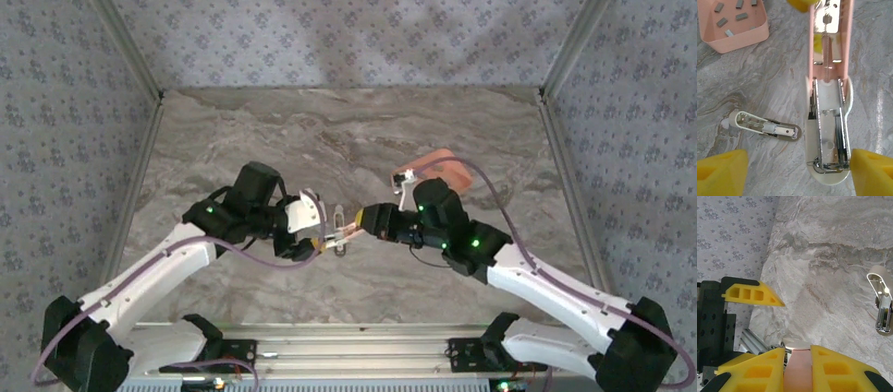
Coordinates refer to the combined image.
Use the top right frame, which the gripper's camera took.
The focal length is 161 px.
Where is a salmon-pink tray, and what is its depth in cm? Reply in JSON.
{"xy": [737, 38], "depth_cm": 30.2}
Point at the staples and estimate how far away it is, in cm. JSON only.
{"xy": [722, 21], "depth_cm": 36.0}
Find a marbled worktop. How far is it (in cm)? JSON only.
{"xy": [725, 90], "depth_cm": 30.4}
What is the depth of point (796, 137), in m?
0.256
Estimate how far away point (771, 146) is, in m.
0.260
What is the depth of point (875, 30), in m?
0.319
